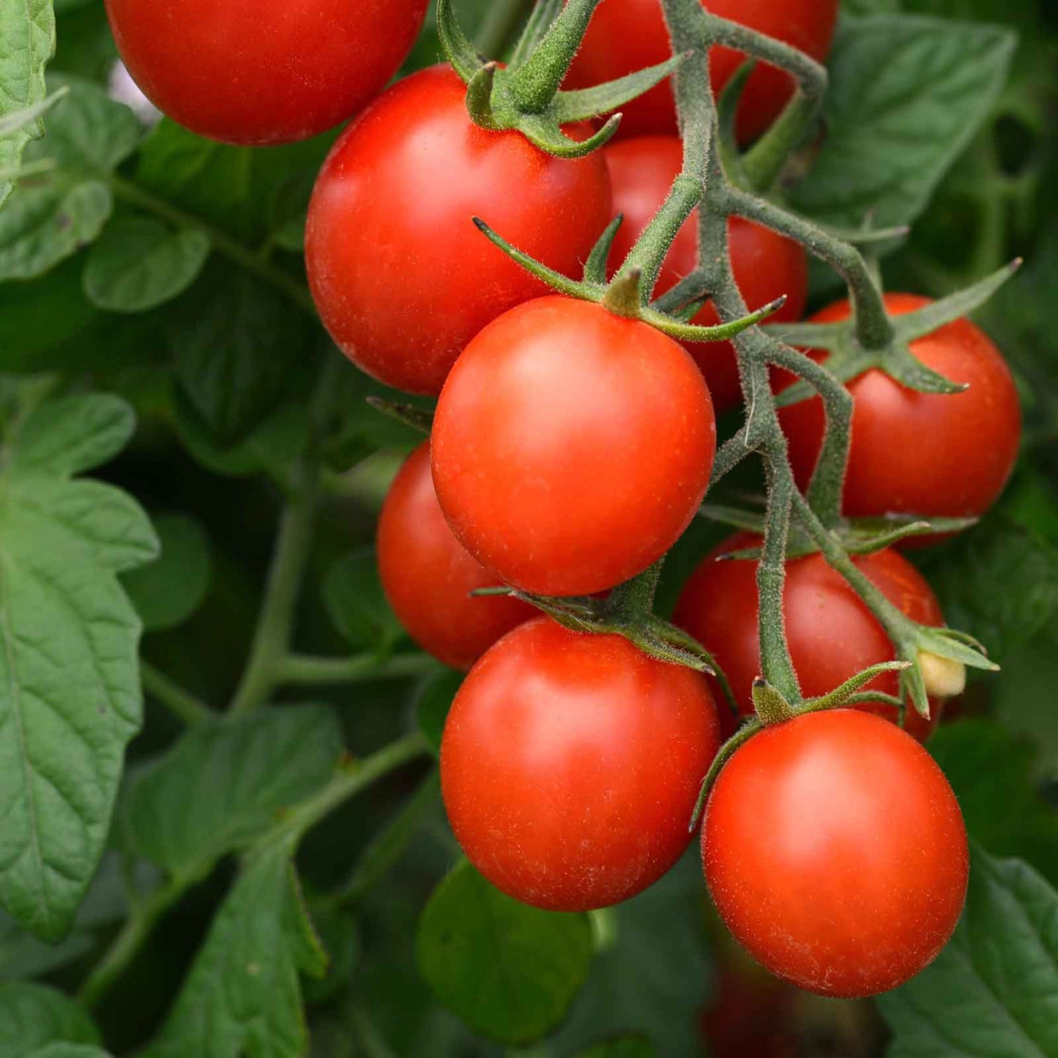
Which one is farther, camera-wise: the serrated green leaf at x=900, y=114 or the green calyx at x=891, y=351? The serrated green leaf.
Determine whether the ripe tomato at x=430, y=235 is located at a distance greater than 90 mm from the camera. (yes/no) Yes.
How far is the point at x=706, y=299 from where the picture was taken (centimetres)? 20.5 cm.
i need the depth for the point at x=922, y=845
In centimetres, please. 18.9 cm.
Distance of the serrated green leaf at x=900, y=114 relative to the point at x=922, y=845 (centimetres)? 10.6 cm.
